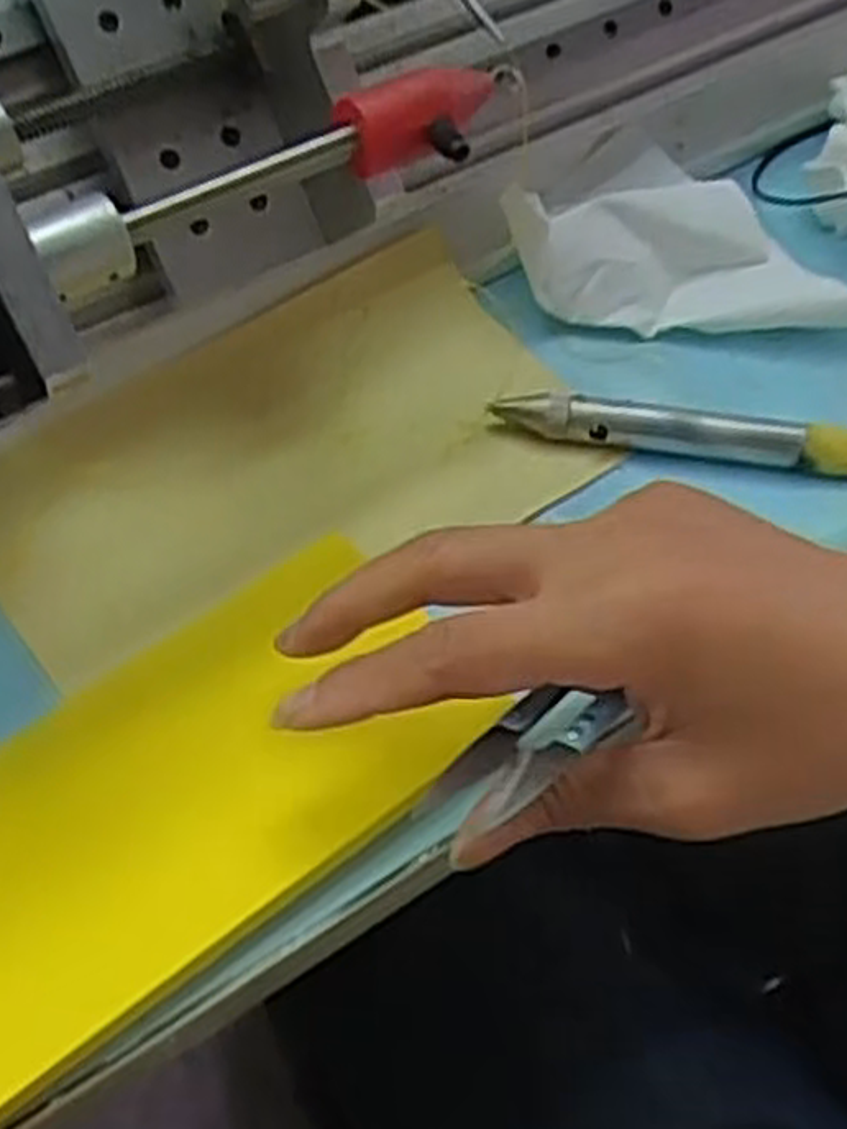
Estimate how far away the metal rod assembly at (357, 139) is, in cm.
28.4
